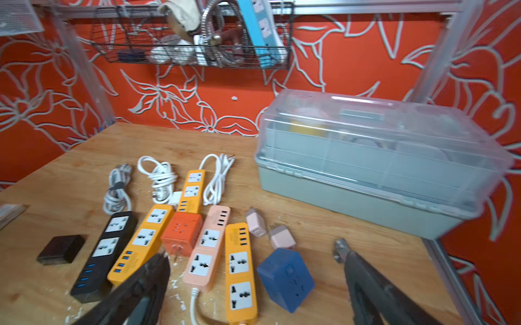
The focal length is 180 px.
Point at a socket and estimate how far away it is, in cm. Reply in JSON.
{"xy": [209, 245], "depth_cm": 36.3}
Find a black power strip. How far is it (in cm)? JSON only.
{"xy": [91, 288], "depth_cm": 31.0}
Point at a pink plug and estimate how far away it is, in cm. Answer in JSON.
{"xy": [254, 219], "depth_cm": 39.5}
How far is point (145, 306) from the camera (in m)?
0.078
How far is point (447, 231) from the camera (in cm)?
36.7
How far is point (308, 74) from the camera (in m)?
0.588
